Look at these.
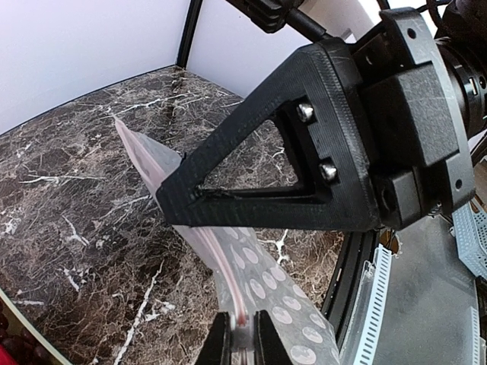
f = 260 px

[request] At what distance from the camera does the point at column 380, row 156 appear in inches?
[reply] The camera sees the point at column 380, row 156 at a depth of 3.1 inches.
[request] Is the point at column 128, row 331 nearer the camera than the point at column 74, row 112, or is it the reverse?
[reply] Of the point at column 128, row 331 and the point at column 74, row 112, nearest the camera position is the point at column 128, row 331.
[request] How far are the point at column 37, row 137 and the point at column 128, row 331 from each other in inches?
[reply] Straight-line distance, the point at column 37, row 137 to the point at column 128, row 331: 16.9 inches.
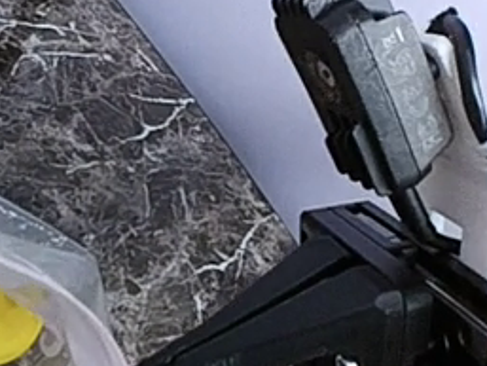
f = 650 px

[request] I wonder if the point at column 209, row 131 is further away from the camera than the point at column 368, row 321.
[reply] yes
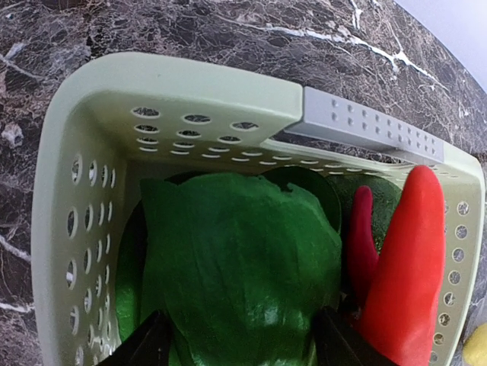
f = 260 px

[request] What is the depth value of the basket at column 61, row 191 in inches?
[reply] Seen from the camera, the basket at column 61, row 191 lies at a depth of 2.1 inches.
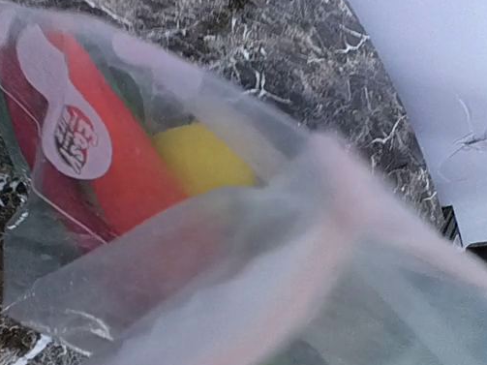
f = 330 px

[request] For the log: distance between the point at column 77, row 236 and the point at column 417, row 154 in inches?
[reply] The point at column 77, row 236 and the point at column 417, row 154 sit about 23.7 inches from each other.
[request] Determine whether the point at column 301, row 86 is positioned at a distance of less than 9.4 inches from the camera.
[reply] no
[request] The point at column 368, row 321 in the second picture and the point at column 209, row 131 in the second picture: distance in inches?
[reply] distance from the point at column 368, row 321 in the second picture to the point at column 209, row 131 in the second picture is roughly 25.6 inches
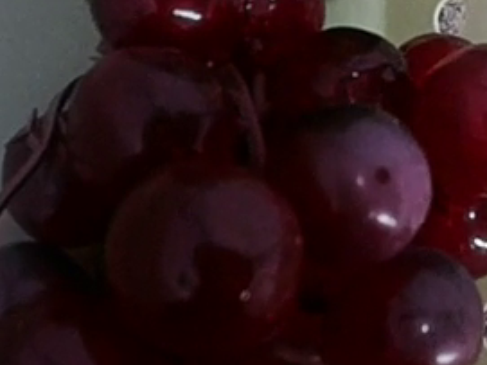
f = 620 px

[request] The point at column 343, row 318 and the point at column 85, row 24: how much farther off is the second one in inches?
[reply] In this image, the point at column 85, row 24 is behind the point at column 343, row 318 by roughly 1.3 inches.
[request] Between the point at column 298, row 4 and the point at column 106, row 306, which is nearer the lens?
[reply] Looking at the point at column 106, row 306 and the point at column 298, row 4, what sits nearer the lens is the point at column 106, row 306.
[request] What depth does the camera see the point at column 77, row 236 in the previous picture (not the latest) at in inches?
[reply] The point at column 77, row 236 in the previous picture (not the latest) sits 7.7 inches from the camera.
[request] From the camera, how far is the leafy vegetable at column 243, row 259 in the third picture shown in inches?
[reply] The camera's distance to the leafy vegetable at column 243, row 259 in the third picture shown comes out to 2.9 inches.
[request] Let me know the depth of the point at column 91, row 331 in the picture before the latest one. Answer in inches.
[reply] The range from the camera to the point at column 91, row 331 in the picture before the latest one is 7.2 inches.
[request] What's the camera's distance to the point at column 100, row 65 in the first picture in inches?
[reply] From the lens, the point at column 100, row 65 in the first picture is about 23.3 inches away.
